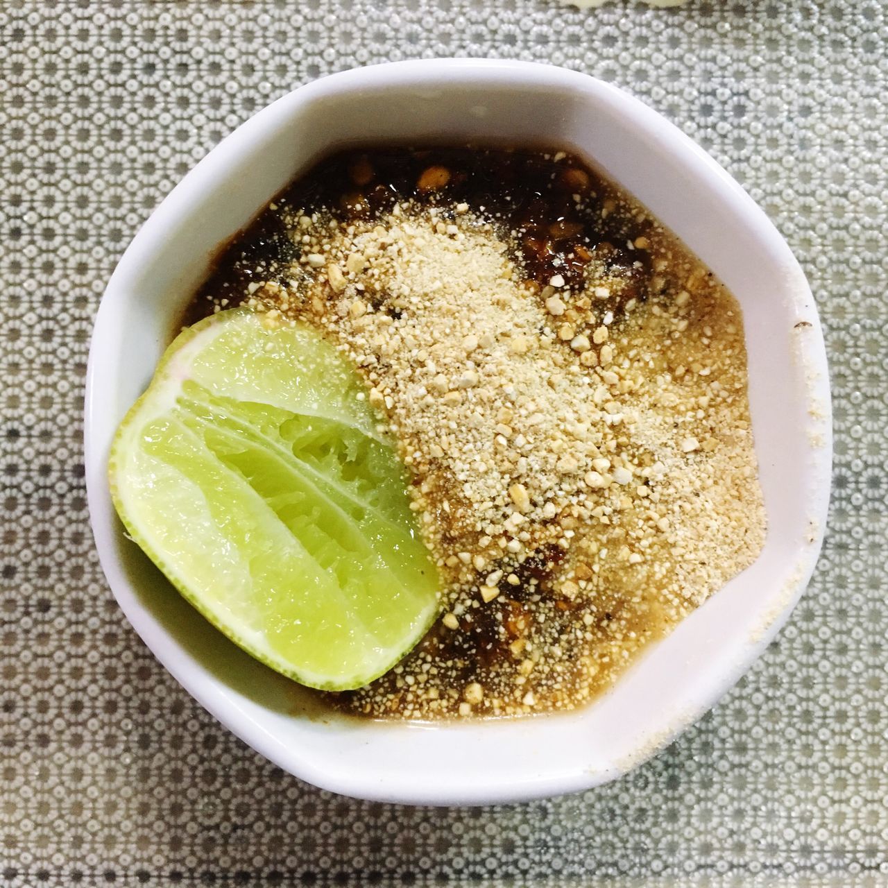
Can you measure the lime wedge at pixel (277, 501) to the white ceramic bowl at pixel (773, 422)?
Answer:
Approx. 6.3 centimeters
What's the depth of the lime wedge at pixel (277, 501) in this frame?
Answer:
Approx. 16.0 centimeters
Estimate the distance from the camera to the white ceramic bowl.
Answer:
Approx. 16.5 centimeters
Looking at this photo, what's the depth of the point at (718, 504)?
Answer:
Approx. 16.9 centimeters
Distance of the point at (762, 388) from camera < 30 centimeters?
Answer:
Yes
Tell me if the point at (349, 486) is beyond 7 centimeters from the camera.
Answer:
Yes
